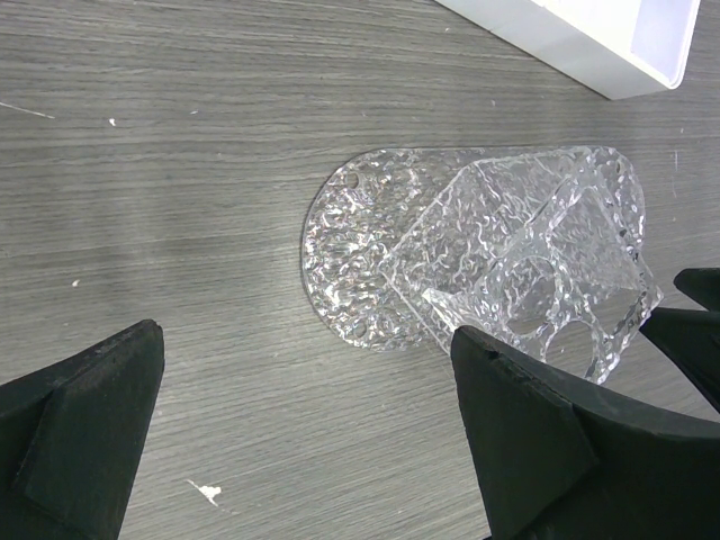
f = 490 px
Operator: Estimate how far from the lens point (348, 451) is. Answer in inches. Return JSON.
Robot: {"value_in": 11.4}
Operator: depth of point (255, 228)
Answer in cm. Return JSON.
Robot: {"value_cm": 24.4}
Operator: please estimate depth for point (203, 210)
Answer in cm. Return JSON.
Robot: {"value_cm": 22.9}
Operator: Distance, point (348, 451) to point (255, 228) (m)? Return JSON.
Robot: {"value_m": 0.145}
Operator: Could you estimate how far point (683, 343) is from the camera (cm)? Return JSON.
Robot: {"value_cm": 26.5}
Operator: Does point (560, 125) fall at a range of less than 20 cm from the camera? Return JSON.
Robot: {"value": false}
